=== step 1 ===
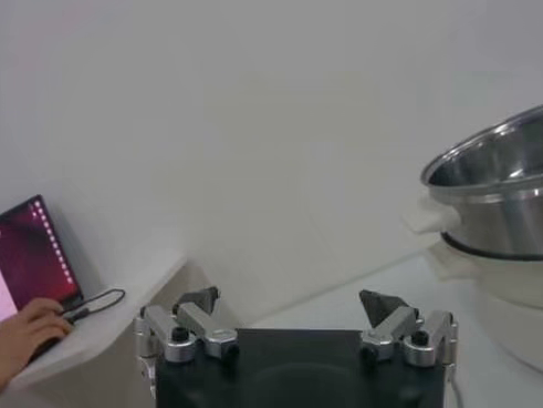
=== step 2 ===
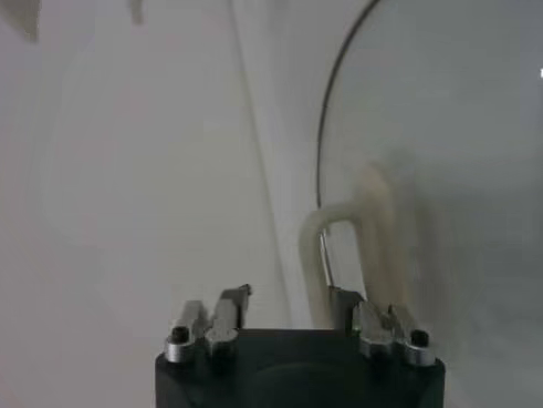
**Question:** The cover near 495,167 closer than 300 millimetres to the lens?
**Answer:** yes

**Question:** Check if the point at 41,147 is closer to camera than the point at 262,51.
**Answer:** no

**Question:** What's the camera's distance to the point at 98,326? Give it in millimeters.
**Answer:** 498 millimetres

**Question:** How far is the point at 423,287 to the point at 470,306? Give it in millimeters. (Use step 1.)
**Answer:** 105 millimetres

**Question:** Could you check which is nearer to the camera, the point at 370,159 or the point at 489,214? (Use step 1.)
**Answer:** the point at 489,214

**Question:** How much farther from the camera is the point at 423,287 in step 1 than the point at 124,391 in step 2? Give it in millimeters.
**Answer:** 114 millimetres

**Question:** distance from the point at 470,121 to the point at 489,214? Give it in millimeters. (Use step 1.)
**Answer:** 423 millimetres

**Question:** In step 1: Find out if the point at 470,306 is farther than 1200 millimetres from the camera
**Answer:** no

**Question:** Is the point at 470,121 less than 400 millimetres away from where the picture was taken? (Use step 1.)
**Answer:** no

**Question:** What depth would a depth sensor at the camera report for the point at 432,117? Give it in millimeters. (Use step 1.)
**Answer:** 681 millimetres

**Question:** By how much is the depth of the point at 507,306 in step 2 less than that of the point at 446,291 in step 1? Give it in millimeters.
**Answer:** 427 millimetres

